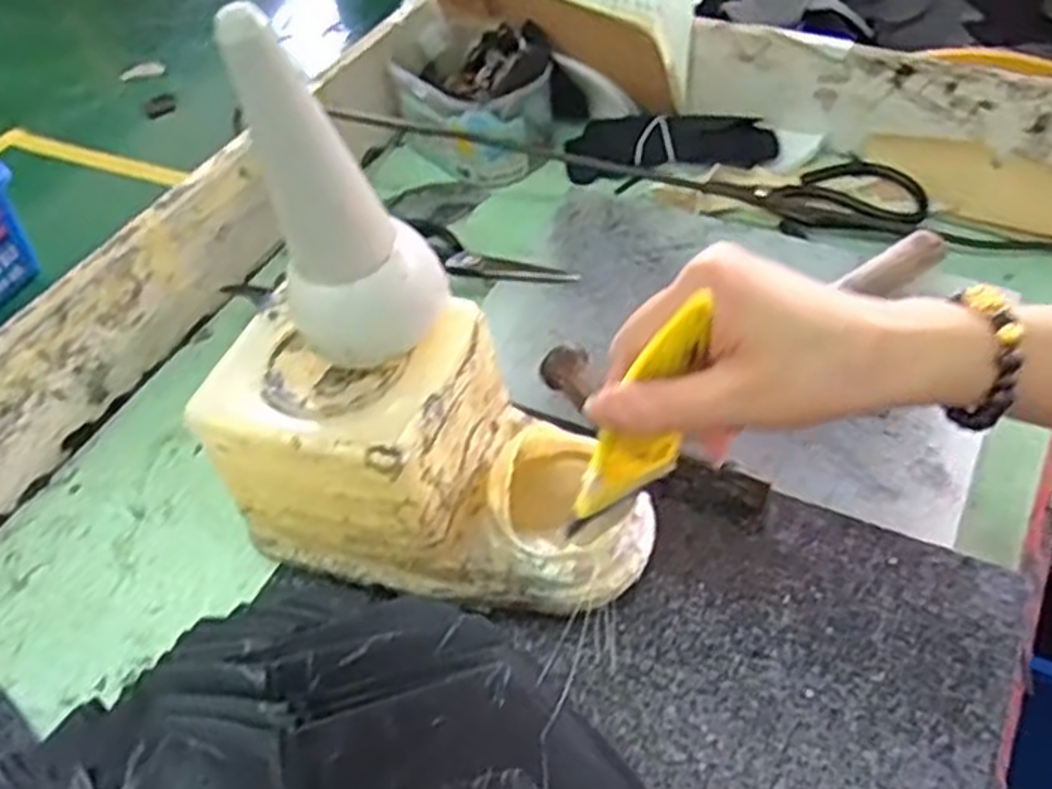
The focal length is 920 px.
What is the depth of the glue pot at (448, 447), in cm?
43.9
